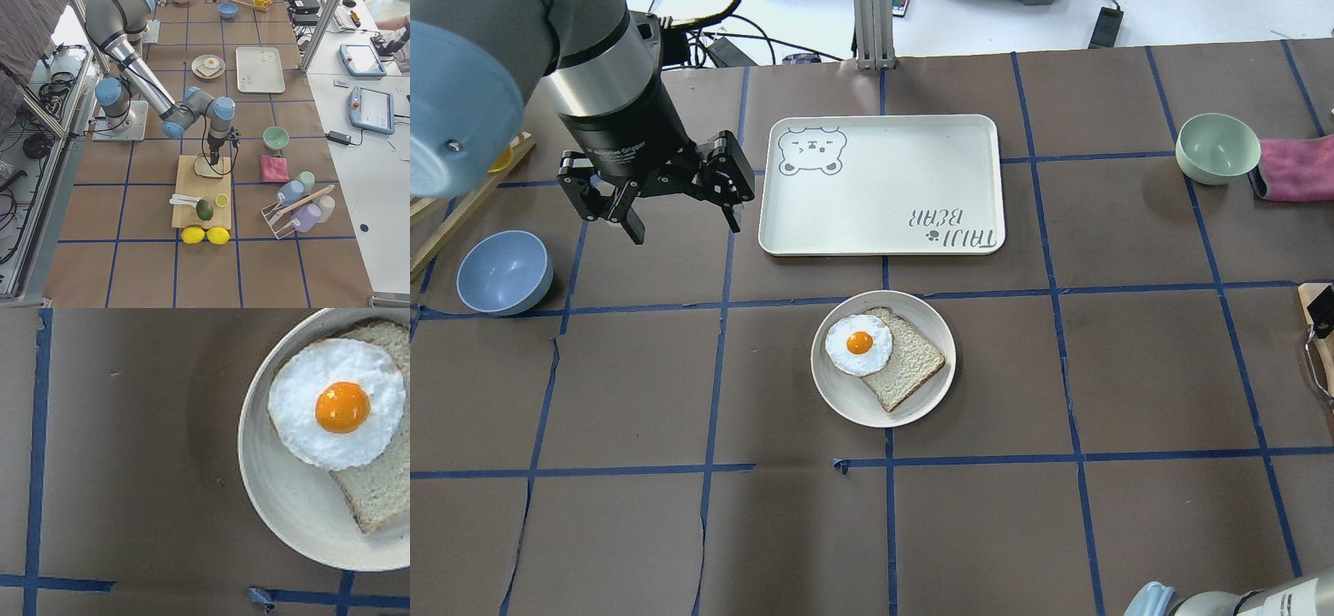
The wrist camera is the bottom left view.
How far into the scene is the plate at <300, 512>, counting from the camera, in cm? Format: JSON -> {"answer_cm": 49.1}
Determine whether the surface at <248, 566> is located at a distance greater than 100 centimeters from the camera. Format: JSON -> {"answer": false}
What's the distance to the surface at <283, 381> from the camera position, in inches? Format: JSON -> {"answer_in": 17.3}
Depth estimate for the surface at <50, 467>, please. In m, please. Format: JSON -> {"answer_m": 0.465}
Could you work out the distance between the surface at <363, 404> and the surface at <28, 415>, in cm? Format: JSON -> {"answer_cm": 23.1}
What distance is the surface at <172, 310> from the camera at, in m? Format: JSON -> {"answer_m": 0.440}
